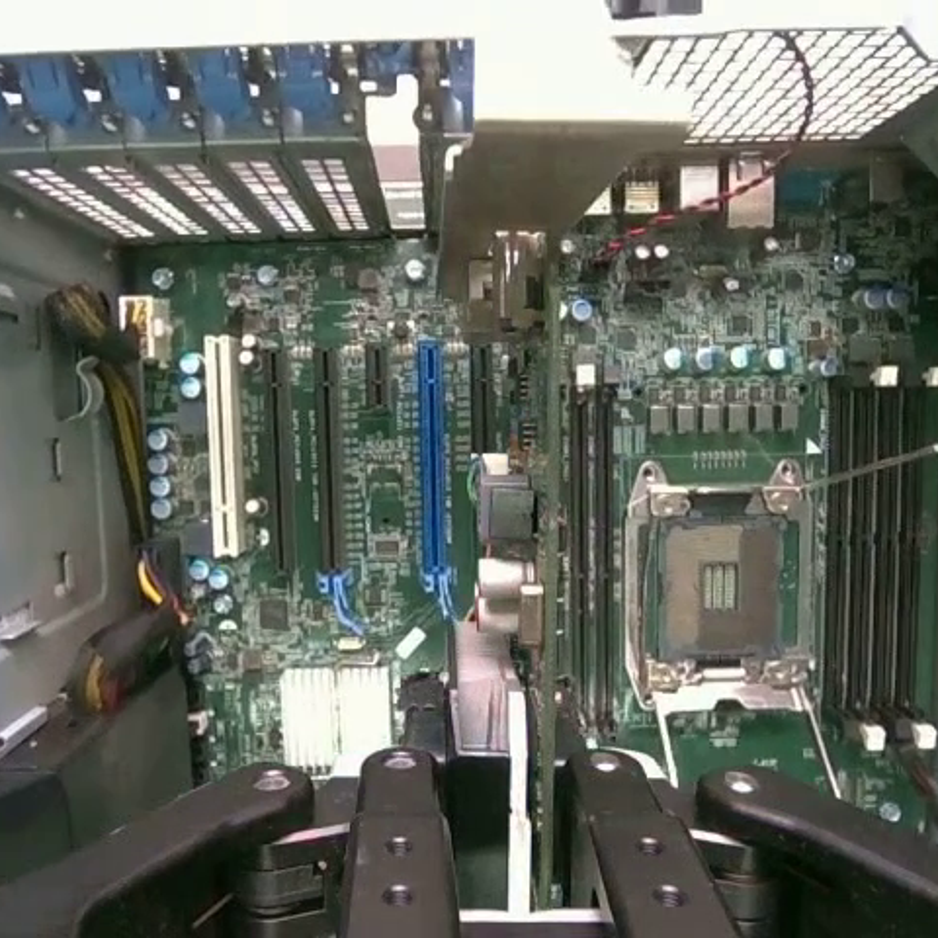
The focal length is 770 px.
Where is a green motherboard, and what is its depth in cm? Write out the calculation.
Position in the image: (376, 491)
Edge pixels: (153, 478), (936, 500)
Span in pixels = sqrt((936 - 153)^2 + (500 - 478)^2) = 783 px
Physical span ≈ 31.5 cm
Depth = focal length * physical span / span in pixels = 770 * 31.5 / 783 = 31.0 cm
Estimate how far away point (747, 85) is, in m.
0.214
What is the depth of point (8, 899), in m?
0.077
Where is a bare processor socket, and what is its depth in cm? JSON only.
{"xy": [718, 589], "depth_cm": 31.3}
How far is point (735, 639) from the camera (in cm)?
31.3
